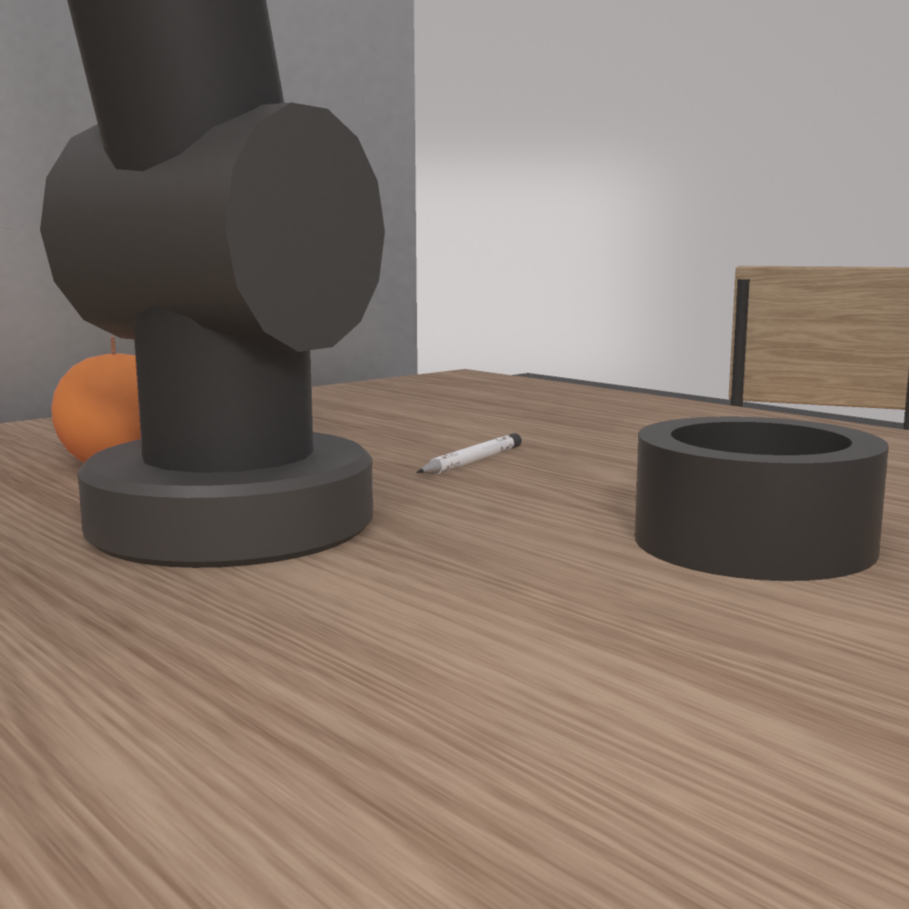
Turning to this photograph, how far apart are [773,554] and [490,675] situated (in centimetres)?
14.6

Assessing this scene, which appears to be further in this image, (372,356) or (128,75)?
(372,356)

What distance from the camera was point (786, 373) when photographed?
2.38m

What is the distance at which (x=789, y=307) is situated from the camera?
7.703 feet

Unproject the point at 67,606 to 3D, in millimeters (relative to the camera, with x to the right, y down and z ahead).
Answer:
(-144, 57, 381)

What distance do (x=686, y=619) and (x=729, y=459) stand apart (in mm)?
72

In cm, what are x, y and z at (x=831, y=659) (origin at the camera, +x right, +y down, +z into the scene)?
(12.2, 6.6, 33.2)

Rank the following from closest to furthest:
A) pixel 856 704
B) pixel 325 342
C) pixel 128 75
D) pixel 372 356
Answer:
pixel 856 704, pixel 128 75, pixel 325 342, pixel 372 356

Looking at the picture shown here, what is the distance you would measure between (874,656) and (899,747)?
0.207 feet

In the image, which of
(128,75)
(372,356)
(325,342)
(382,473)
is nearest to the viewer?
(128,75)

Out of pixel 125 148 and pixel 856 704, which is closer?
pixel 856 704

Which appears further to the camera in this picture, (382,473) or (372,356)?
(372,356)

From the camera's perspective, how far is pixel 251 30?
16.14 inches

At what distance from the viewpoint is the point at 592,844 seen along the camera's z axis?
0.23 m

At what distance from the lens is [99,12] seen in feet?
1.29

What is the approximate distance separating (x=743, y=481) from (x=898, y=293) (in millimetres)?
2078

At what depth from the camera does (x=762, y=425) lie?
0.48m

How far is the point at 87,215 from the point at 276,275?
0.09m

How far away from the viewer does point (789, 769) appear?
264 millimetres

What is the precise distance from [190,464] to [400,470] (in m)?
0.18

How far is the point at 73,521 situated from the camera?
19.49 inches

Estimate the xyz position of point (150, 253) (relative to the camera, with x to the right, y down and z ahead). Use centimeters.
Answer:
(-12.3, -8.1, 41.3)

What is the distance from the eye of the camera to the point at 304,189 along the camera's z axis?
422 mm
